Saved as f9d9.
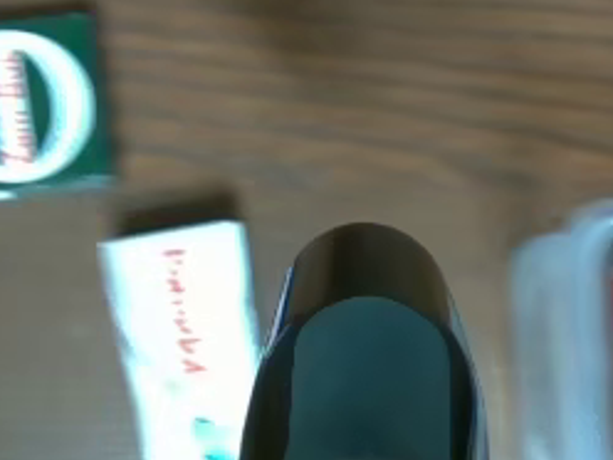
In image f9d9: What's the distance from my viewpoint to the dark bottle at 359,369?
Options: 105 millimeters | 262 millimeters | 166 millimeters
105 millimeters
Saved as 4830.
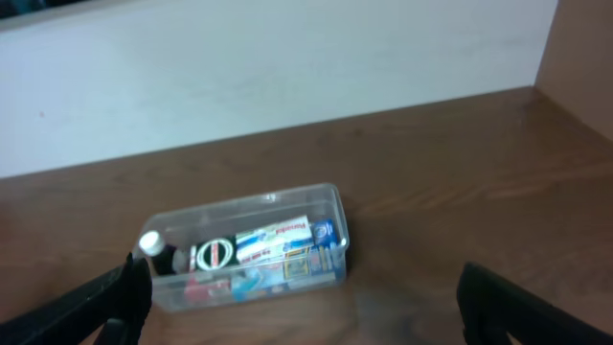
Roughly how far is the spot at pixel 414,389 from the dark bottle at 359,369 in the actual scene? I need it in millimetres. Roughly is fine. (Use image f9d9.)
8 millimeters
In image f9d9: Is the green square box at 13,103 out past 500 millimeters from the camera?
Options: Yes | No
No
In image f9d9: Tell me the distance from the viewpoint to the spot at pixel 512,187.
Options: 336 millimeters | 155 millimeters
336 millimeters
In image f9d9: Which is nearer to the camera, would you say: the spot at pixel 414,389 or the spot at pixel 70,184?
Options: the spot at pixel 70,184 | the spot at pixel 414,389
the spot at pixel 414,389
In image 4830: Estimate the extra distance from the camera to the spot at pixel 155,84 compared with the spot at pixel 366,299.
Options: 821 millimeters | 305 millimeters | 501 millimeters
305 millimeters
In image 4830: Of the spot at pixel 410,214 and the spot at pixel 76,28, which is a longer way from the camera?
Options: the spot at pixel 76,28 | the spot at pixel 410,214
the spot at pixel 76,28
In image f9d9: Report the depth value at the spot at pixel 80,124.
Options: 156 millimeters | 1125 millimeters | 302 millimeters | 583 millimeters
302 millimeters
